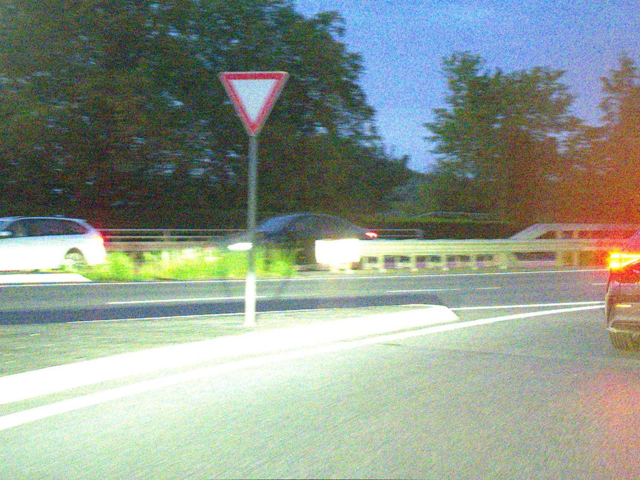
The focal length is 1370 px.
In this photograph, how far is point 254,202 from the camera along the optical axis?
5836 centimetres

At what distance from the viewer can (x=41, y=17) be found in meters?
49.8

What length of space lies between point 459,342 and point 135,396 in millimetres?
6248

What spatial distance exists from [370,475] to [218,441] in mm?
1471

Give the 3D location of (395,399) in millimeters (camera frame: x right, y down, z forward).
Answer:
(643, 1340, 11651)

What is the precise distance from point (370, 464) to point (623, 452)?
6.21ft

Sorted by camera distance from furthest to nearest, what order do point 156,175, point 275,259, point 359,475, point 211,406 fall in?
point 156,175
point 275,259
point 211,406
point 359,475

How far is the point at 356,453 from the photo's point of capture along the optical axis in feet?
29.7

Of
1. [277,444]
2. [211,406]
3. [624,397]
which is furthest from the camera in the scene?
[624,397]

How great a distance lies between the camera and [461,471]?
8563 millimetres

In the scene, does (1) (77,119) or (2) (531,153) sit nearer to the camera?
(1) (77,119)

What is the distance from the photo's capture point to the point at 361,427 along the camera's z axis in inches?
399

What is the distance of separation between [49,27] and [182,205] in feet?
29.3

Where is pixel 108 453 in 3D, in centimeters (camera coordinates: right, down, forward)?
(-135, 135, 875)

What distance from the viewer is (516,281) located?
3002 cm

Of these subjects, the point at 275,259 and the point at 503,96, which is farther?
the point at 503,96

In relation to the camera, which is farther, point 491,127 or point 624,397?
point 491,127

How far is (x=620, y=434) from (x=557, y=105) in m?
66.5

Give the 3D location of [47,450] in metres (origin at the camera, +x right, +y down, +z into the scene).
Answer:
(-1.76, 1.34, 8.82)

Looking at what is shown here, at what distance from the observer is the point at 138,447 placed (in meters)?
9.02

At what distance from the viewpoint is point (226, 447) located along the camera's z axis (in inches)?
358

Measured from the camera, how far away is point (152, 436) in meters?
9.48

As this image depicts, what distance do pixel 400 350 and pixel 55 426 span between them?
647cm
